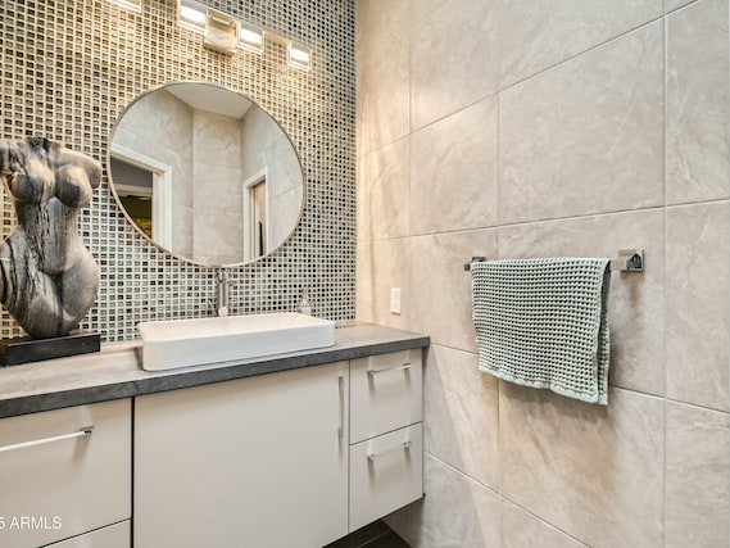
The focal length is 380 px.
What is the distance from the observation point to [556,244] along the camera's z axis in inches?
40.2

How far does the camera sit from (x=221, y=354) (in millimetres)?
1054

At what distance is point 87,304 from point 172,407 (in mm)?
453

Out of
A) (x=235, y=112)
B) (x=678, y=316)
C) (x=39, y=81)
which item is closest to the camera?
(x=678, y=316)

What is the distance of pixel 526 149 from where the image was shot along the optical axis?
1096mm

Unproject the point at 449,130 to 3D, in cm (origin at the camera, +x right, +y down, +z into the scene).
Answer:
(31, -52, 136)

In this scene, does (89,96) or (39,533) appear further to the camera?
(89,96)

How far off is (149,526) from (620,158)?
1464 millimetres

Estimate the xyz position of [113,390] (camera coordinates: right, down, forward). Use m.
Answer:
(-0.57, 0.27, 0.89)

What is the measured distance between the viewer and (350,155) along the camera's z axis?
1.88 m

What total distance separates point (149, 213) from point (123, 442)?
0.84 m

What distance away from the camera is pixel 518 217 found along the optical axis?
1.12 metres

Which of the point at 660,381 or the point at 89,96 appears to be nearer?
the point at 660,381

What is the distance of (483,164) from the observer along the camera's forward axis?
1.23m

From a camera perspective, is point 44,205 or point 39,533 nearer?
point 39,533

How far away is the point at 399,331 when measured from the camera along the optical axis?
5.13 feet

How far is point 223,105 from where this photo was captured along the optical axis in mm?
1568

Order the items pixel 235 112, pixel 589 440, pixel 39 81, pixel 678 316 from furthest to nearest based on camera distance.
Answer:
pixel 235 112
pixel 39 81
pixel 589 440
pixel 678 316

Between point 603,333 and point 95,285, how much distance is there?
1420 mm

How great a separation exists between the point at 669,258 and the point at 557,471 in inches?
25.3

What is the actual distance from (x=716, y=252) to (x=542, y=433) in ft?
2.09

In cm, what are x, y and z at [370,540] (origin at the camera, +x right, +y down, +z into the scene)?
(2, 118, 166)

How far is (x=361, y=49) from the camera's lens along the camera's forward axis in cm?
185
